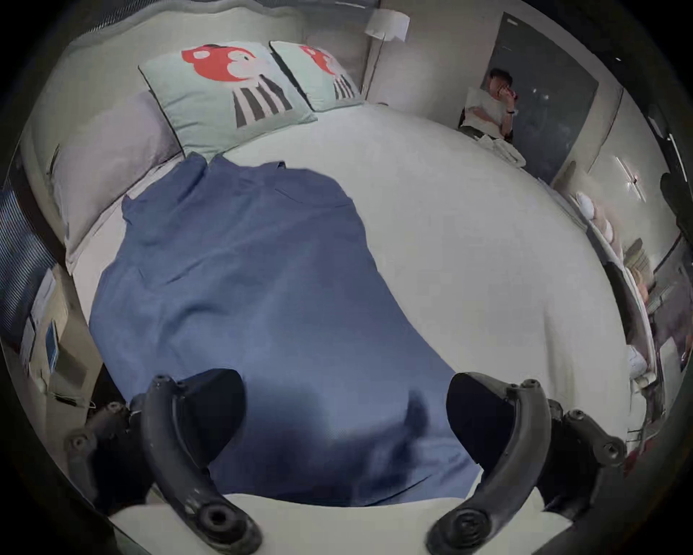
the spot at <334, 282> depth estimate = 0.190 meters
viewer distance to the spot at <406, 132> = 0.563 meters
the spot at <413, 184> or the spot at <372, 145> in front = the spot at <413, 184>
closest between the spot at <214, 341> and the spot at <238, 205> = the spot at <214, 341>
measured depth of the spot at <310, 235> = 0.221 meters
measured distance the spot at <214, 341> to the spot at <413, 184> = 0.370 meters
distance from the spot at <406, 132> to the spot at <372, 145> = 0.261 meters
